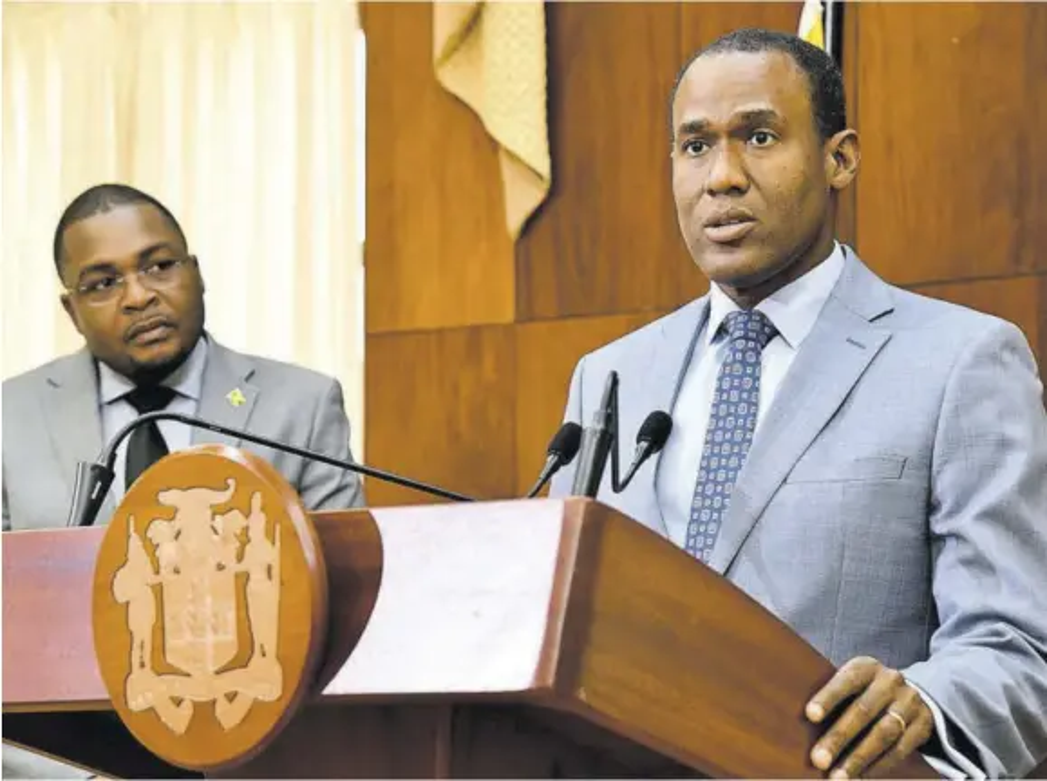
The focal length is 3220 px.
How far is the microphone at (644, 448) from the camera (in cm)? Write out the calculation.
Edges: (658, 410), (620, 492)
True span across the view ≈ 9.9 cm
Apparent span = √((658 − 620)² + (492 − 410)²) = 90 px
Depth = focal length × true span / apparent span = 3220 × 9.9 / 90 = 354.2 cm
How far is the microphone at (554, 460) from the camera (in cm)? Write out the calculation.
Edges: (571, 421), (533, 497)
True span across the view ≈ 9.0 cm
Apparent span = √((571 − 533)² + (497 − 421)²) = 85 px
Depth = focal length × true span / apparent span = 3220 × 9.0 / 85 = 340.9 cm
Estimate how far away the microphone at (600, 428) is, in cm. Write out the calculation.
Edges: (615, 371), (593, 498)
True span across the view ≈ 12.2 cm
Apparent span = √((615 − 593)² + (498 − 371)²) = 129 px
Depth = focal length × true span / apparent span = 3220 × 12.2 / 129 = 304.5 cm
